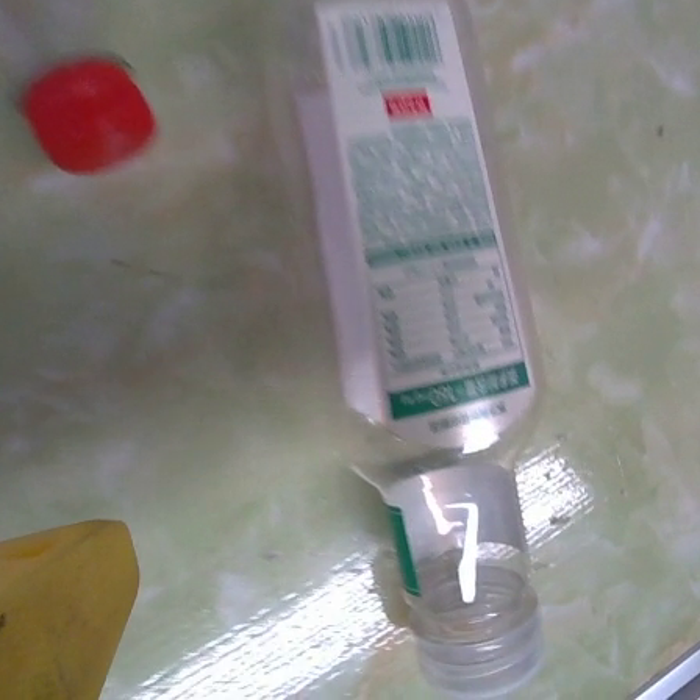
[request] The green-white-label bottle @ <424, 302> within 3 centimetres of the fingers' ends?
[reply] No.
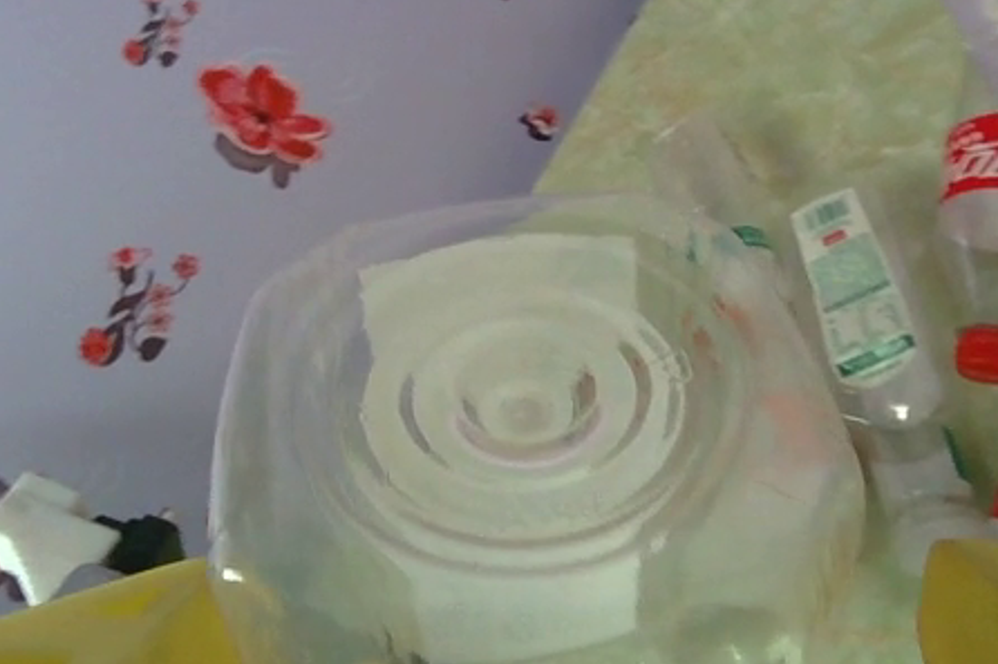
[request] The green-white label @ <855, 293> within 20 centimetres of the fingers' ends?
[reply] No.
